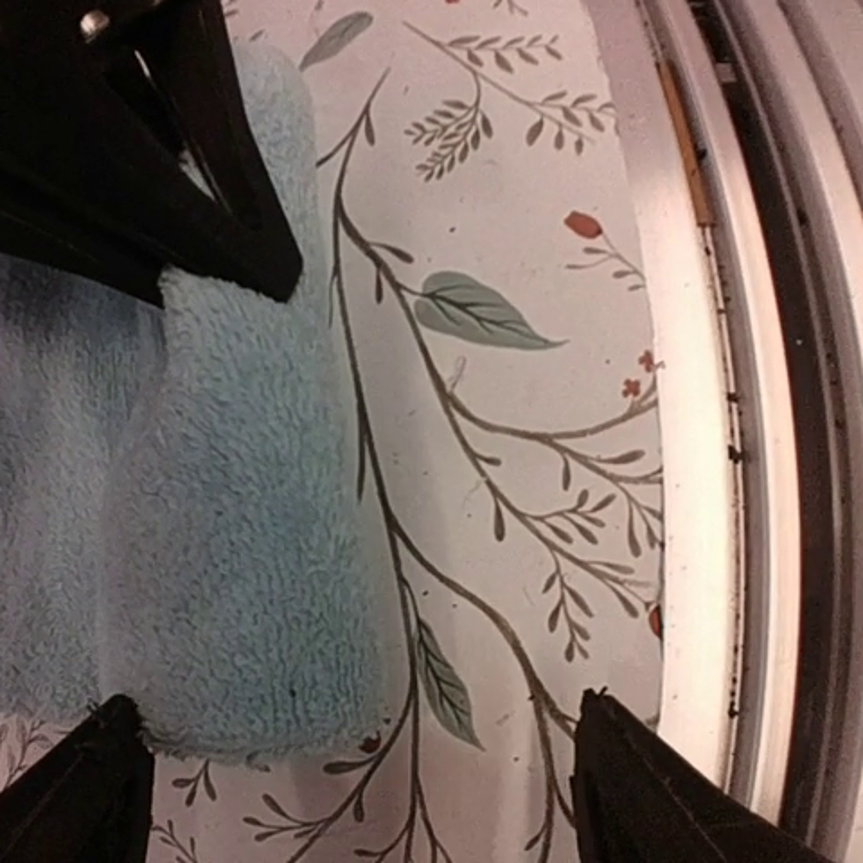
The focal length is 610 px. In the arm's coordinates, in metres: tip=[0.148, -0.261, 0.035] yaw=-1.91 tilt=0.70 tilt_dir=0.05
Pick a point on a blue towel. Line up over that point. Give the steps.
Blue towel: pixel (115, 511)
Spot straight below the gripper: (371, 723)
Error right in the image ≈ -0.041 m
Error up in the image ≈ 0.036 m
Image right, in the arm's axes = (cos(yaw), sin(yaw)) = (cos(-1.91), sin(-1.91)) = (-0.333, -0.943)
Image up, in the arm's axes = (-sin(yaw), cos(yaw)) = (0.943, -0.333)
Move = error right * image right + error up * image up = -0.041 * (-0.333, -0.943) + 0.036 * (0.943, -0.333) = (0.048, 0.027) m
Goal = tip + move = (0.148, -0.261) + (0.048, 0.027) = (0.196, -0.234) m
Length of the move = sqrt(0.048^2 + 0.027^2) = 0.055 m
Lined up before moving (within 0.02 m)? 0.055 >= 0.02, so no
